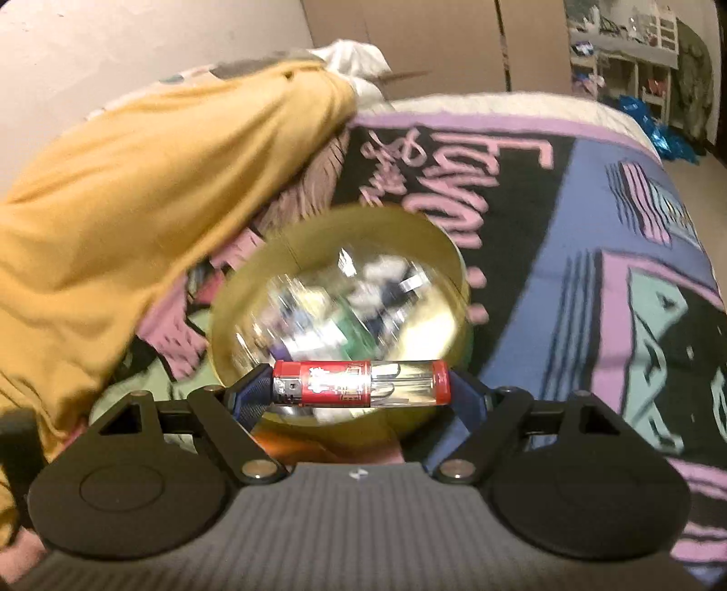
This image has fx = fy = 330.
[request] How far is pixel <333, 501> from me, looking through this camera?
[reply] ~4.8 centimetres
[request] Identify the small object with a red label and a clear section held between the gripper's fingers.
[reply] It looks like a disposable lighter.
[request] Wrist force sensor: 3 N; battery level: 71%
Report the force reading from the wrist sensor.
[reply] 3 N
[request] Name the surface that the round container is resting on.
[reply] A bed with patterned bedding
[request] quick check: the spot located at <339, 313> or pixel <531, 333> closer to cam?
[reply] pixel <531, 333>
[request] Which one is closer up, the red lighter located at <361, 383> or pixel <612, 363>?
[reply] the red lighter located at <361, 383>
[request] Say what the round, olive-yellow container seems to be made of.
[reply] It seems to be made of plastic.
